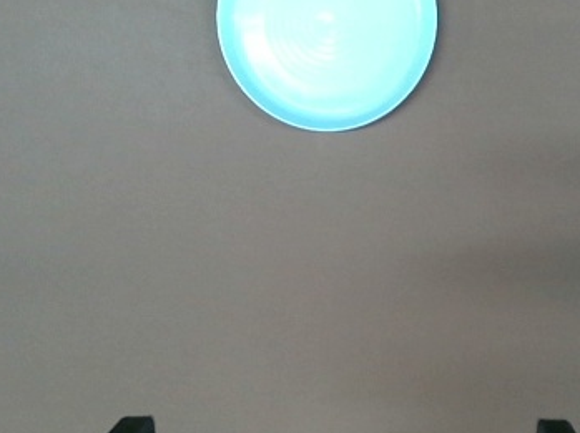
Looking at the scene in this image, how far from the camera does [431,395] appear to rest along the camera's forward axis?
0.608 metres

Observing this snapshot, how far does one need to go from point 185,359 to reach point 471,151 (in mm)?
336

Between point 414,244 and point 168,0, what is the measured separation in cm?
30.5

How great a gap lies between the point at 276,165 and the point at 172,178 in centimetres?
9.7

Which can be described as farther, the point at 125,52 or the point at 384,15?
the point at 125,52

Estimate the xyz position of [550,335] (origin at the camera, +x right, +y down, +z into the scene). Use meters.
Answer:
(0.245, 0.113, 0.576)

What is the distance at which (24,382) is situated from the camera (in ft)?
2.217

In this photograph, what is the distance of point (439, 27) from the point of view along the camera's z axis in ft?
1.776

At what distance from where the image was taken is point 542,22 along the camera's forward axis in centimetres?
52.5

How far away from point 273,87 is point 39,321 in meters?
0.323

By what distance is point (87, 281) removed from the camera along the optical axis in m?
0.643

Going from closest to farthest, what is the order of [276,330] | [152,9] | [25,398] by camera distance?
[152,9] < [276,330] < [25,398]

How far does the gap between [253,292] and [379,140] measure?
186 millimetres

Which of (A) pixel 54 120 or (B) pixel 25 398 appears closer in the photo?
(A) pixel 54 120

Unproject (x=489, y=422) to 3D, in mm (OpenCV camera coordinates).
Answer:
(193, 200, 603)

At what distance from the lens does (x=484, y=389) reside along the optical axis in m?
0.598

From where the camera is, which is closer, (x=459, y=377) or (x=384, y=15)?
(x=384, y=15)

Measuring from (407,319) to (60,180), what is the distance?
0.346 meters

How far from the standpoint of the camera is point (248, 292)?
0.618 m

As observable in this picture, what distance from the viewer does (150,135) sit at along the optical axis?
1.981ft

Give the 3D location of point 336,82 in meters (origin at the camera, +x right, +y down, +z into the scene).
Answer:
(0.042, -0.117, 0.562)

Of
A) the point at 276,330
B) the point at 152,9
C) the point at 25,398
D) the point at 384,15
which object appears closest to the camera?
the point at 384,15

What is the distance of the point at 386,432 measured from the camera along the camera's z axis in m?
0.623
